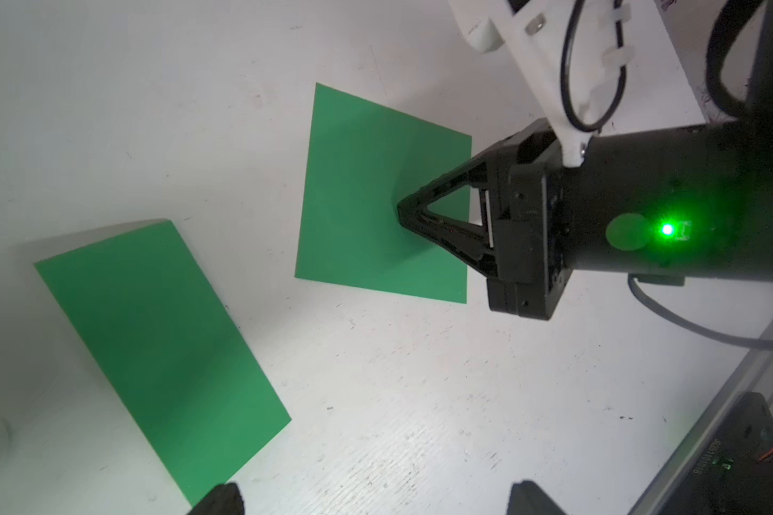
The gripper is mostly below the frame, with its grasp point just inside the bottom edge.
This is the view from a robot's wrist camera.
Operator check: the green indicator light at (668, 230) left or right of TCP?
(1) right
(2) left
(1) right
Robot, how far forward along the gripper's pointing direction is the green indicator light at (668, 230) from your fingertips?
(1) 35 mm
(2) 71 mm
(3) 296 mm
(4) 145 mm
(2) 71 mm
State the up/down offset of the green indicator light at (668, 230) from the gripper's pointing line in the gripper's frame.
(1) down by 47 mm
(2) up by 47 mm
(2) up by 47 mm
